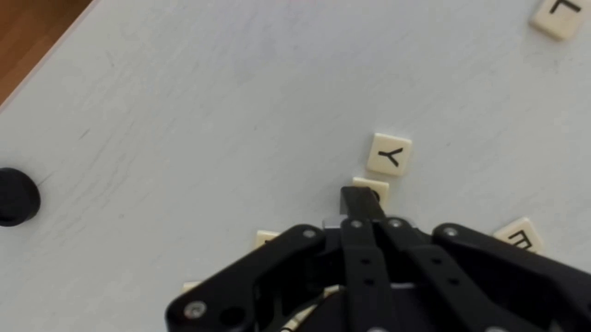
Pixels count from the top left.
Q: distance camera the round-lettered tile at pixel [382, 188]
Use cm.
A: 17
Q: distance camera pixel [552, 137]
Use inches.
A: 6
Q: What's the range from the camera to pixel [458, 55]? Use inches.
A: 6
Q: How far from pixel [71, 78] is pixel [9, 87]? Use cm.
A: 3
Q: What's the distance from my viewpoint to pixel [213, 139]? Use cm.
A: 17
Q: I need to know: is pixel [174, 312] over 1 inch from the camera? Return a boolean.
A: True
